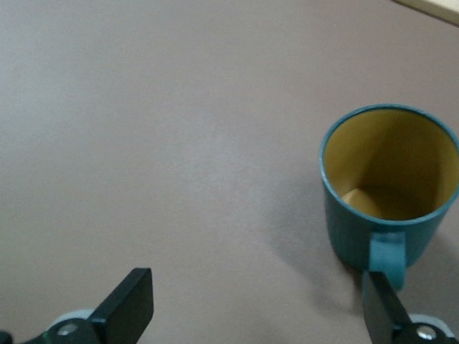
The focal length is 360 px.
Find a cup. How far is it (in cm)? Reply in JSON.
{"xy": [392, 163], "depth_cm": 26.8}
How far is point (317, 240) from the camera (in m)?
0.282
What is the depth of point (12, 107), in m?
0.424
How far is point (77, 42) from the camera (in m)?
0.488
